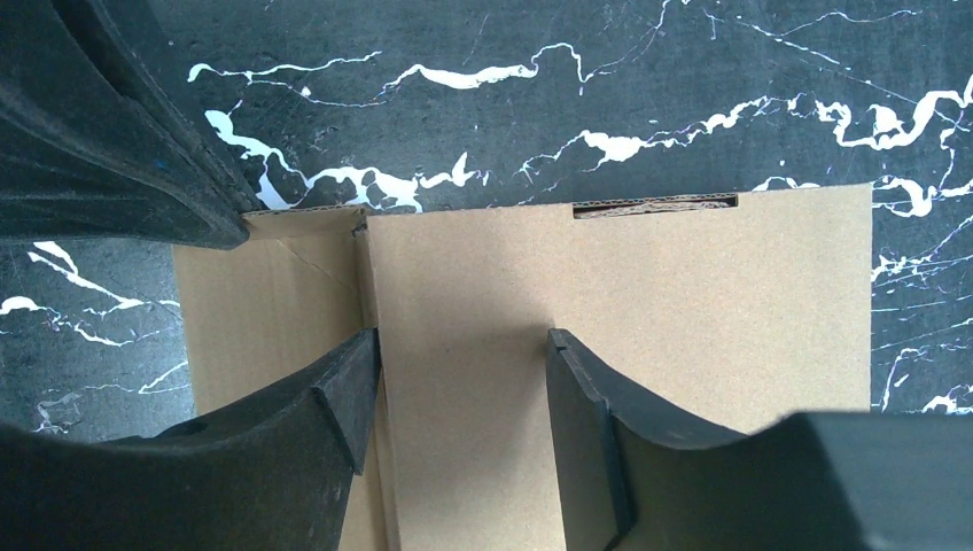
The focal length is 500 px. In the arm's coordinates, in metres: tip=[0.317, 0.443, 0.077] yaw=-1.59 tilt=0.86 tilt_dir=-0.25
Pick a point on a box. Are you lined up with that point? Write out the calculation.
Box: at (714, 297)
Where the gripper would land if it went straight down: (461, 339)
Gap right in the picture ≈ 0.082 m
Gap up in the picture ≈ 0.011 m
Picture right, in the arm's axes = (cos(yaw), sin(yaw)) = (cos(-1.59), sin(-1.59)) = (-0.019, -1.000)
Picture up, in the arm's axes = (-sin(yaw), cos(yaw)) = (1.000, -0.019)
Move = gap right × picture right + gap up × picture up = 0.082 × (-0.019, -1.000) + 0.011 × (1.000, -0.019) = (0.009, -0.082) m
Target = tip + move = (0.317, 0.443) + (0.009, -0.082) = (0.326, 0.361) m
Length of the move = √(0.009² + (-0.082)²) = 0.082 m
Lined up (within 0.02 m)? 0.082 ≥ 0.02, so no
